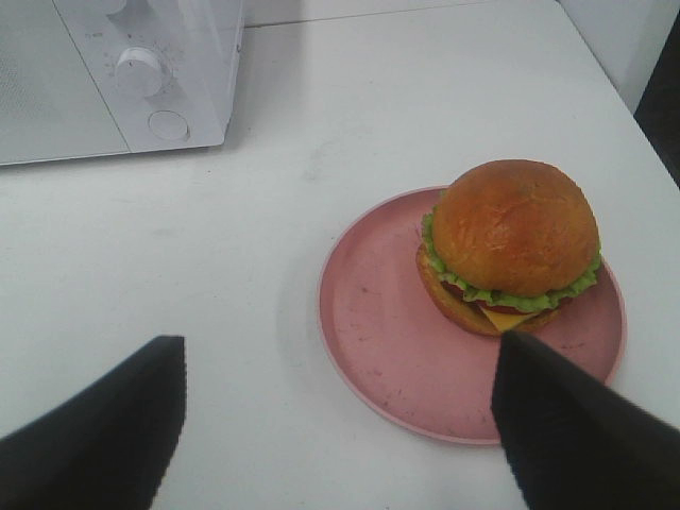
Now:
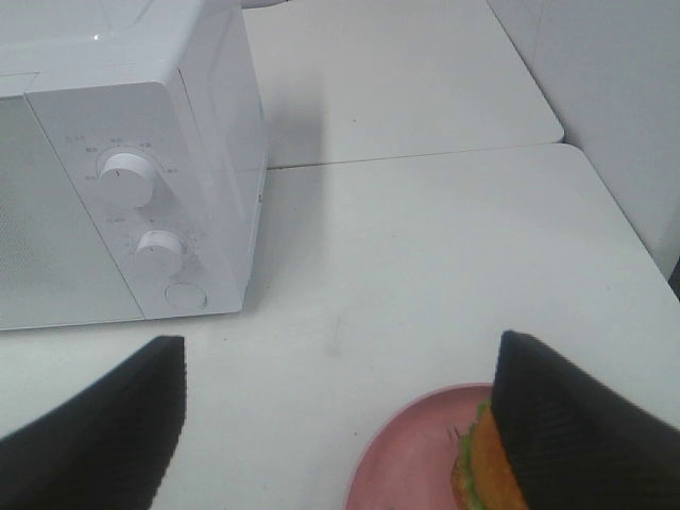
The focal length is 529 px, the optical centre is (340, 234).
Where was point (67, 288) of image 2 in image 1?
[53, 117]
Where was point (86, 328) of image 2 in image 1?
[75, 166]
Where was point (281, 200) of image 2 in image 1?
[259, 54]
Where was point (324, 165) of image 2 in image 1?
[302, 22]
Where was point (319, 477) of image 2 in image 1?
[298, 272]
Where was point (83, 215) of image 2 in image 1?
[62, 29]
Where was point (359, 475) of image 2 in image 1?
[333, 260]
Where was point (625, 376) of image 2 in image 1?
[580, 185]
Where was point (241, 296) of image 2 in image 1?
[223, 130]
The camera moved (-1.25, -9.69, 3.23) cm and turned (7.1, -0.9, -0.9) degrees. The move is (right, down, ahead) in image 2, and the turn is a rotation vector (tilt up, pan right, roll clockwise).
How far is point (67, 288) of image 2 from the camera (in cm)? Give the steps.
Match in image 1: (53, 117)
Lens distortion: small
Without the rotation = (53, 117) rotated by (-7.1, 0.9, 0.9) degrees = (70, 181)
Shift in y = 181 - 288 = -107 px
Pixels from centre = 181 - 234 = -53 px
Depth = (focal length × move down - pixels from centre × move ahead) / shift = (529 × (-9.69) - (-53) × 3.23) / (-107) = (-5126.01 - (-171.19)) / (-107) = -4954.82 / (-107) = 46.3 cm
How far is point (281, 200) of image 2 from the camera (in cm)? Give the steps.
Match in image 1: (259, 54)
Lens distortion: small
Without the rotation = (259, 54) rotated by (-7.1, 0.9, 0.9) degrees = (272, 124)
Shift in y = 124 - 200 = -76 px
Pixels from centre = 124 - 234 = -110 px
Depth = (focal length × move down - pixels from centre × move ahead) / shift = (529 × (-9.69) - (-110) × 3.23) / (-76) = (-5126.01 - (-355.3)) / (-76) = -4770.71 / (-76) = 62.8 cm
